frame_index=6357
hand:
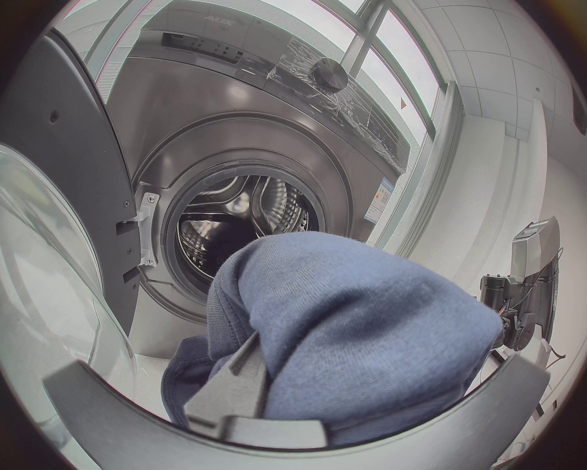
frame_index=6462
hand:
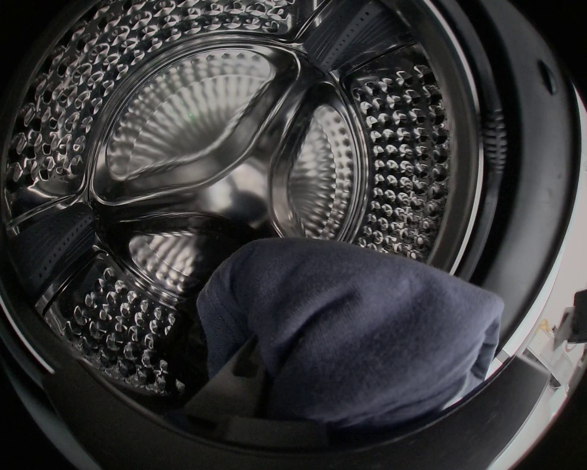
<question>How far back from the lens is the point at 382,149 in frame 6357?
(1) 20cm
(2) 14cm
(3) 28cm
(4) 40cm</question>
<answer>(3) 28cm</answer>
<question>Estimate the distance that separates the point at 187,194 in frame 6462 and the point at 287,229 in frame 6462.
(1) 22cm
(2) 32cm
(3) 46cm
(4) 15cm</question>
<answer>(4) 15cm</answer>
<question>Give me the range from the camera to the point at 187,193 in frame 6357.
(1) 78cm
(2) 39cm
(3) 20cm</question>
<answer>(3) 20cm</answer>
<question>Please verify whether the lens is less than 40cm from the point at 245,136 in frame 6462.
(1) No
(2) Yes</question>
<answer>(2) Yes</answer>
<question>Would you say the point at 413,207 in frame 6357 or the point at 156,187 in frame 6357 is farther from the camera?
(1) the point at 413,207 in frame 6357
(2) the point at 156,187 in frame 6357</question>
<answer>(1) the point at 413,207 in frame 6357</answer>
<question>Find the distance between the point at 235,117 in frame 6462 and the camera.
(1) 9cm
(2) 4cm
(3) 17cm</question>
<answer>(3) 17cm</answer>
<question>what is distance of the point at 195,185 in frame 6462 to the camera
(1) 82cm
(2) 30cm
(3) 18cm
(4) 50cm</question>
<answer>(3) 18cm</answer>
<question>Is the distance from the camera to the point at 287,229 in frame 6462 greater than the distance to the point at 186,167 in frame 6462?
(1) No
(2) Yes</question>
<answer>(2) Yes</answer>
